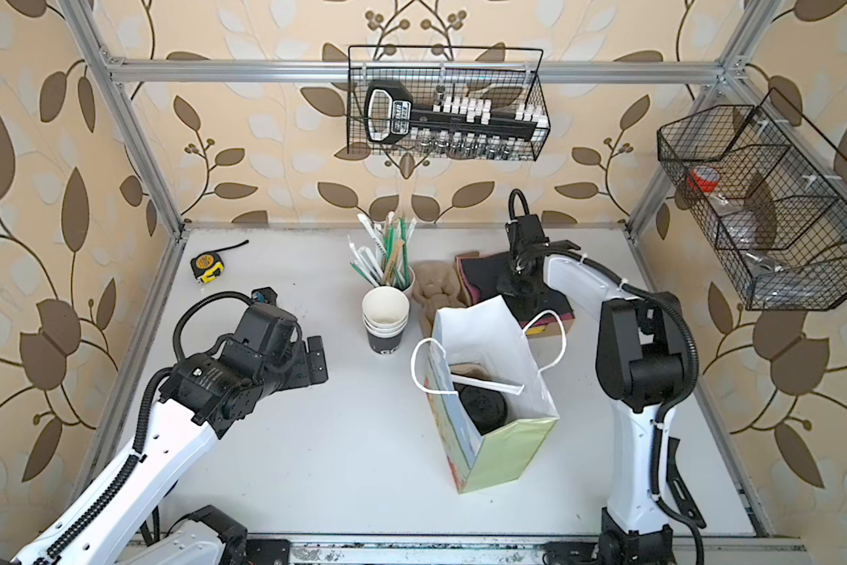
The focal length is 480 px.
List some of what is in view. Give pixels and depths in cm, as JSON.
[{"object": "black socket set tool", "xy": [391, 116], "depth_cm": 85.8}, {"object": "yellow black tape measure", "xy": [205, 267], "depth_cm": 111.0}, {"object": "pink cup with straws", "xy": [390, 265], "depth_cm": 93.4}]
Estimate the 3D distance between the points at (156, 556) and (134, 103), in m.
0.857
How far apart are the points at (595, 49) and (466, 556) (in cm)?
92.6
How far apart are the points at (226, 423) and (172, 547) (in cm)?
21.0
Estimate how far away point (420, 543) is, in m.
0.786
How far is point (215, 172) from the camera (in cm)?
113.8
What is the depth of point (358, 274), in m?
0.912
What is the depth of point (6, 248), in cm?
71.5
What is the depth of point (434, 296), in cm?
103.5
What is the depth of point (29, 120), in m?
0.767
